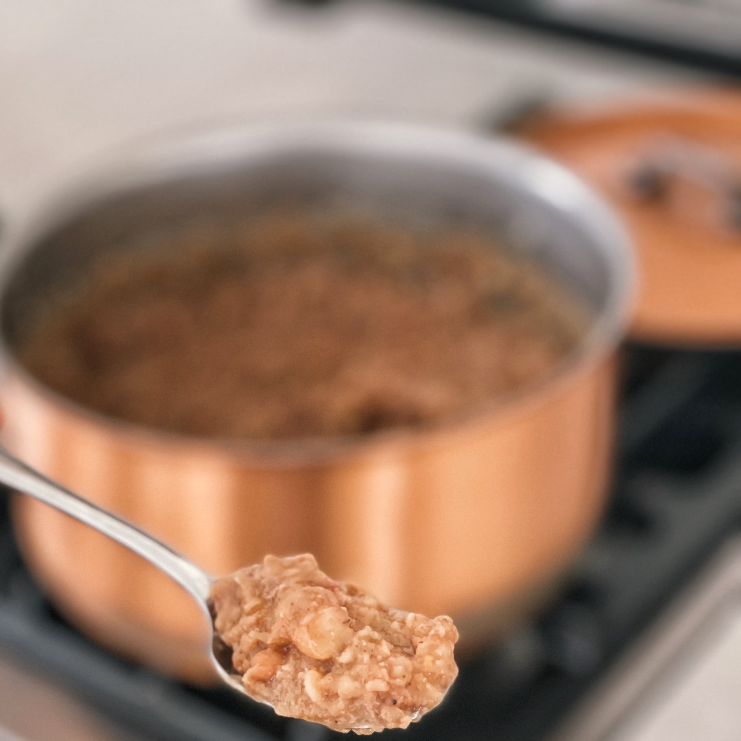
| the copper saucepan_width | 17.6 cm |
| est. length of the mashed beans @ column 304, row 332 | 18.1 cm |
| viewer distance to the pot's stainless steel rim @ column 334, row 147 | 65.1 cm |
| closest between the copper saucepan and the mashed beans @ column 304, row 332 | The copper saucepan |
| the pot's stainless steel rim @ column 334, row 147 estimated length | 20.0 cm |
| measured depth of the spoon handle @ column 50, row 492 | 43.4 cm |
